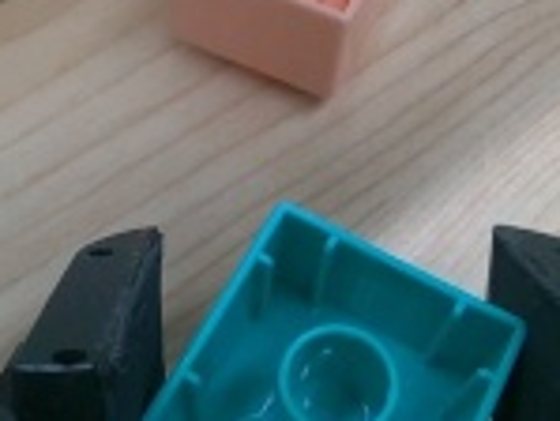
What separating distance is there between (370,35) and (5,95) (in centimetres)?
6.6

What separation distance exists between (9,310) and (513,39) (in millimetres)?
101

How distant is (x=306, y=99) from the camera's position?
144 millimetres

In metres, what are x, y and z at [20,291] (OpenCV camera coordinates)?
(-0.040, 0.012, 0.122)

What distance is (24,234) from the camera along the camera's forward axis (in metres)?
0.13

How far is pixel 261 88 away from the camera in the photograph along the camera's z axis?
0.14 meters

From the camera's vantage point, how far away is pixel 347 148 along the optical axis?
0.14 m

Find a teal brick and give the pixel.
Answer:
(332, 400)

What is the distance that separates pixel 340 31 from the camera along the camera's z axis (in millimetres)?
123

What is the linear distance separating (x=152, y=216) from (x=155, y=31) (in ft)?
0.12

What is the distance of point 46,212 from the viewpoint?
129 mm

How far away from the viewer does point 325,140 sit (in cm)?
13.9

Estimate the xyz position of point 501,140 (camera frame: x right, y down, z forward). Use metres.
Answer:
(0.038, -0.012, 0.142)

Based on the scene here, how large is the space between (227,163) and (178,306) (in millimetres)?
27

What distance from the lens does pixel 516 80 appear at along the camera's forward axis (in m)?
0.15
